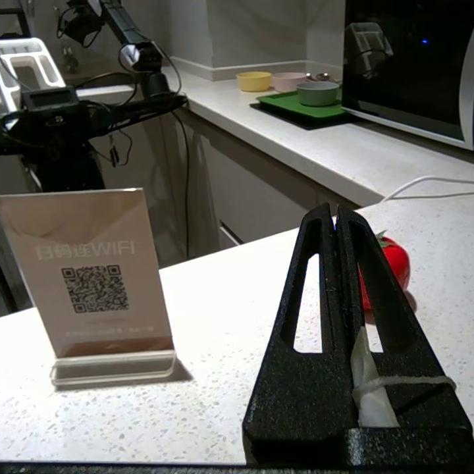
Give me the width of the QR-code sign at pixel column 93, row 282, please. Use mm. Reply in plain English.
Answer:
The QR-code sign at pixel column 93, row 282 has a width of 42 mm.
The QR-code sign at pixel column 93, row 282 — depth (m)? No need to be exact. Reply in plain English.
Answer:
In this image, the depth of the QR-code sign at pixel column 93, row 282 is roughly 0.32 m.
